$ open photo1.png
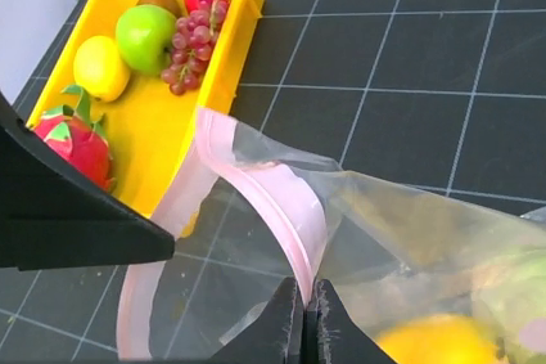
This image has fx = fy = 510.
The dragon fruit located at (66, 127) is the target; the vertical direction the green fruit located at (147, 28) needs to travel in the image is down.
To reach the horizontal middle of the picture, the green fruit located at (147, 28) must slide right.
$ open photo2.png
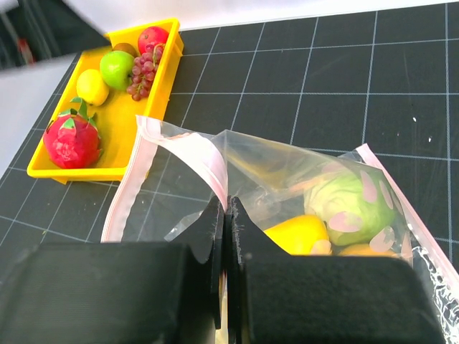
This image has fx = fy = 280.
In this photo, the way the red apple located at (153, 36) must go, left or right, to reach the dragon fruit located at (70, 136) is left.
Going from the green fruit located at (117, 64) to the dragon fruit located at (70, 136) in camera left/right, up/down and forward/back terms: 5 centimeters left, 16 centimeters down and 8 centimeters back.
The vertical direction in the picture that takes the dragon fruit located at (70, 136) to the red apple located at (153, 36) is up.
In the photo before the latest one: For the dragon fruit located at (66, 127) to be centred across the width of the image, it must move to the right.
